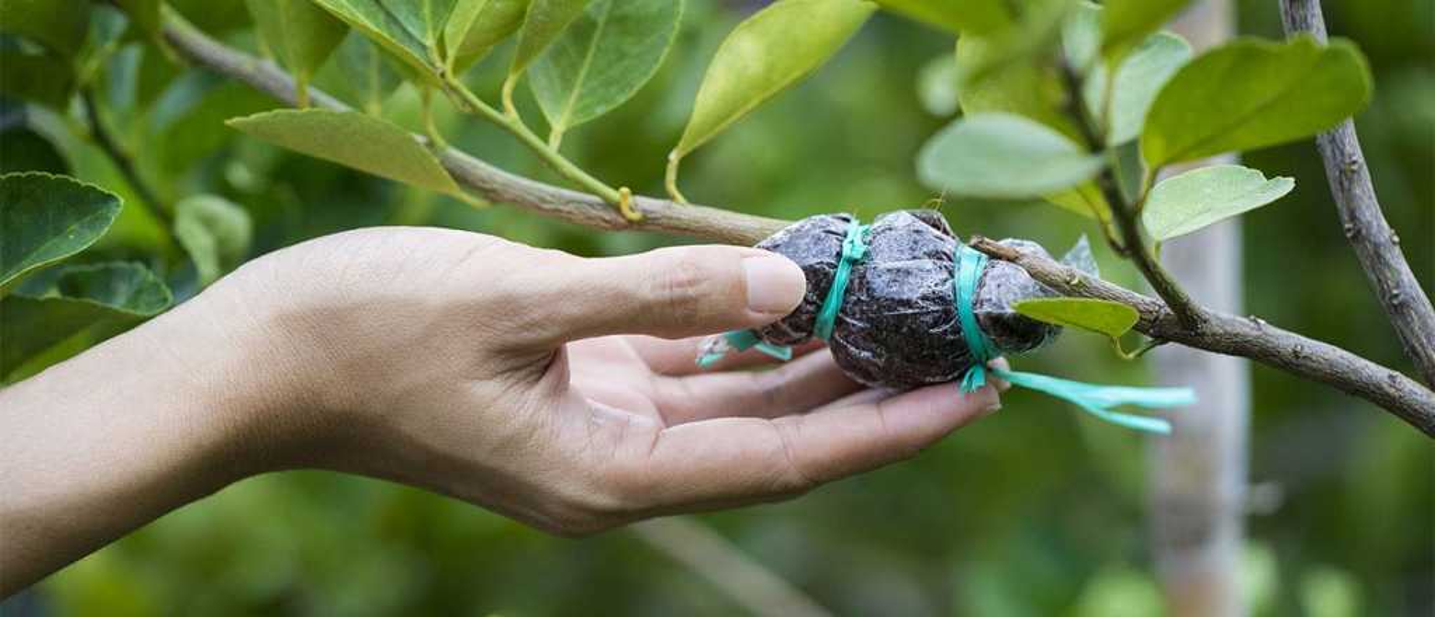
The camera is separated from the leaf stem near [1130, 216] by 409 millimeters.
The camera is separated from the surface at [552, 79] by 529 millimeters.
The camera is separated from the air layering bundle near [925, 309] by 492 millimeters.
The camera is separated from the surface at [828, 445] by 523 millimeters.
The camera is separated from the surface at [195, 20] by 591 millimeters.
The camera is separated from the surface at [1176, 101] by 402 millimeters.
